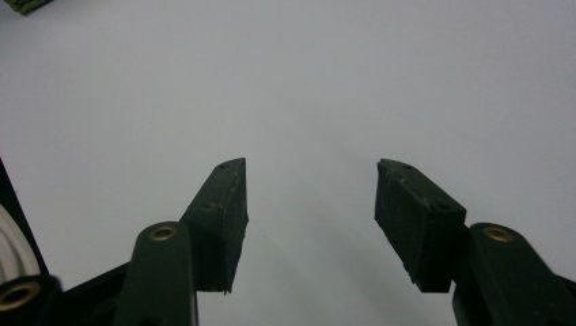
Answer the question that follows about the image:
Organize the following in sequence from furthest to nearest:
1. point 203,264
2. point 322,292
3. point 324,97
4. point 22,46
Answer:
1. point 22,46
2. point 324,97
3. point 322,292
4. point 203,264

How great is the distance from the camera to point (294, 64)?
0.255m

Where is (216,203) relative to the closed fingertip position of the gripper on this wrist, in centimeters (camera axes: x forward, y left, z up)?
(-3.9, 2.6, -0.4)

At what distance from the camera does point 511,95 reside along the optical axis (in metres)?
0.214

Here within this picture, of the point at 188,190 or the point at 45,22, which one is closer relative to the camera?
the point at 188,190

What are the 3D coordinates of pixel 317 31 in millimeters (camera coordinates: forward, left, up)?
(271, -27, 120)

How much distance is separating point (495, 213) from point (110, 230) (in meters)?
0.251

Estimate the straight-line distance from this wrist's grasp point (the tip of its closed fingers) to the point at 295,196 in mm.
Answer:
89

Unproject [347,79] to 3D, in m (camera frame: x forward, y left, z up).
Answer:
(0.241, -0.049, 0.068)

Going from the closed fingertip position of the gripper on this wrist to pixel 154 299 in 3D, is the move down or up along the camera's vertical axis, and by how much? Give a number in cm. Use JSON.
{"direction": "down", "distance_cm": 1.7}

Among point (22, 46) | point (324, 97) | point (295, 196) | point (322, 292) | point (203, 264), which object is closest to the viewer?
point (203, 264)

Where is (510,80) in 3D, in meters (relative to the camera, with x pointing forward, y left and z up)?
(0.220, -0.167, 0.061)

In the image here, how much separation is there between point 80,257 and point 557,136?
330 millimetres

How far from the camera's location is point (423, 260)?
0.075m

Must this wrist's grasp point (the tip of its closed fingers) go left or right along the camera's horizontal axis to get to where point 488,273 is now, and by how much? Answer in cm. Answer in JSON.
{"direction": "right", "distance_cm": 3.0}

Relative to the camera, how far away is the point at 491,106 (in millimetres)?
212

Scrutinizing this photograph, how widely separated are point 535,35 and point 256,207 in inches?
10.28

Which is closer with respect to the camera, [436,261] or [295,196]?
[436,261]

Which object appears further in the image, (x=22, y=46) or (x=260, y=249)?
(x=22, y=46)

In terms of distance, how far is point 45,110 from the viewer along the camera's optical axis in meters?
0.268

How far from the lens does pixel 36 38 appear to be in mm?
321

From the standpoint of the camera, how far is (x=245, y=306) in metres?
0.172

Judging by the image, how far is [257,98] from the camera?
0.797 feet

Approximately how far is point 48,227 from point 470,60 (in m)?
0.345

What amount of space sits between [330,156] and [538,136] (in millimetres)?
139

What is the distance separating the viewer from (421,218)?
0.242 ft

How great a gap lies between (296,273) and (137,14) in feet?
1.042
